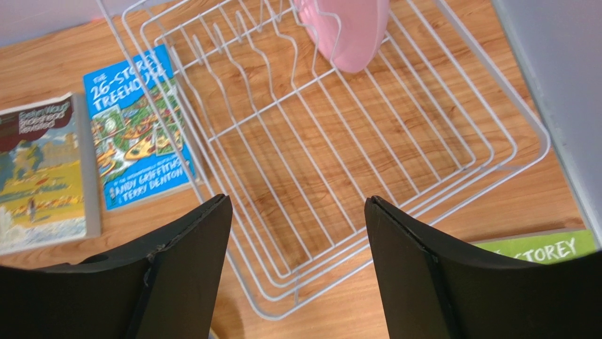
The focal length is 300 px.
Is the fingertip distance to the dish rack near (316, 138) shorter than 10 centimeters?
no

Which side of the fingers is the green book on, and how far over (cm)? Roughly is fine.
right 29 centimeters

Which way, and how far, should the hand shift sideways to be centered on the pink plate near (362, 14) (cm)? Roughly is fine.
right 6 centimeters

depth of the green book
Answer in cm. Roughly is fine.
33 centimeters

